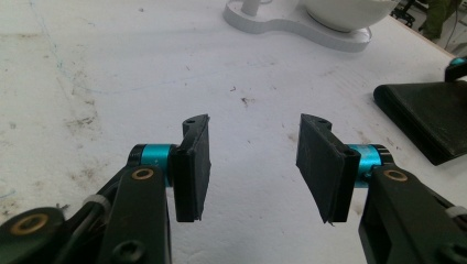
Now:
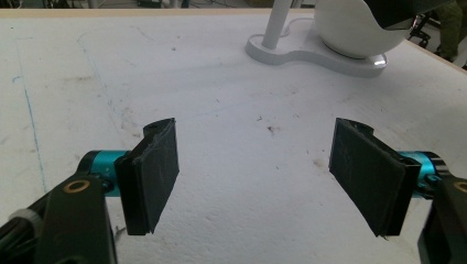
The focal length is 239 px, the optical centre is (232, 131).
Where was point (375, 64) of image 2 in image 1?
[359, 38]
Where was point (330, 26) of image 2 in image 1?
out of view
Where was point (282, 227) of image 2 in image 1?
[249, 203]
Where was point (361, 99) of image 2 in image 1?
[343, 74]
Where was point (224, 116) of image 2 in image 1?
[193, 84]
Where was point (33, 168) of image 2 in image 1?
out of view
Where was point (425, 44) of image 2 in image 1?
[410, 26]
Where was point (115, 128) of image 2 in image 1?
[63, 93]
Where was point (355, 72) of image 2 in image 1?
[338, 45]
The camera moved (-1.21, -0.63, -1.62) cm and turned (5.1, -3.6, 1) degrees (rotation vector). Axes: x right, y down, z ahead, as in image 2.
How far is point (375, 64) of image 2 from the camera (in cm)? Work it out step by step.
In image 1: (359, 38)
Lens distortion: small
With the camera's turn undone = (359, 38) rotated by (-5.1, 3.6, -1) degrees = (373, 57)
Shift in y = 57 - 64 = -7 px, too small to triangulate
Depth ~ 35.8 cm
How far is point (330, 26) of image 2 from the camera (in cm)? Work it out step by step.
In image 1: out of view, so can't triangulate
Depth ~ 32.6 cm
